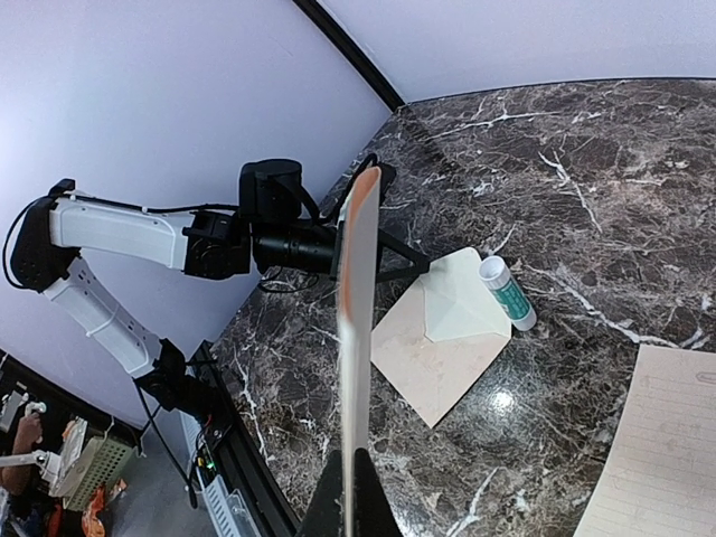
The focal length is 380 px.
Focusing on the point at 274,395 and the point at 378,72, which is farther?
the point at 378,72

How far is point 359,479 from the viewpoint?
7.6 centimetres

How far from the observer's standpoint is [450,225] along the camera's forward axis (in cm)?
48.7

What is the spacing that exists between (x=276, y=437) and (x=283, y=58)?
0.738 metres

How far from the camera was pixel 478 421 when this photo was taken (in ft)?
1.002

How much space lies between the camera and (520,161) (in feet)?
1.512

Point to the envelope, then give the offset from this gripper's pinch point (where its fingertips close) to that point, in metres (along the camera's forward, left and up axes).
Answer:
[431, 365], offset (0.285, -0.085, -0.046)

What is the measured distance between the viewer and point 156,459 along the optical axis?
63.6 centimetres

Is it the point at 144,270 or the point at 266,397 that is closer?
the point at 266,397

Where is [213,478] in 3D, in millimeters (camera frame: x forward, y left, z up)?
(490, 200, -311)

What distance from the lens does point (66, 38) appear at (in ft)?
1.661

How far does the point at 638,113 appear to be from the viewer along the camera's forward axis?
1.170 ft

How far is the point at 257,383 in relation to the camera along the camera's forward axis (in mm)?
564

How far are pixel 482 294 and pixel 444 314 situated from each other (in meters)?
0.048

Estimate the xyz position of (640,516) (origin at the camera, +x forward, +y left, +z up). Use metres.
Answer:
(0.168, -0.197, -0.166)

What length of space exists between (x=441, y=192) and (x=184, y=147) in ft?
1.644

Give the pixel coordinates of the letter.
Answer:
[356,336]

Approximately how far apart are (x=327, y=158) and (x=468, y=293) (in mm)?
560

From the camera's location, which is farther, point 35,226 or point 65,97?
point 65,97
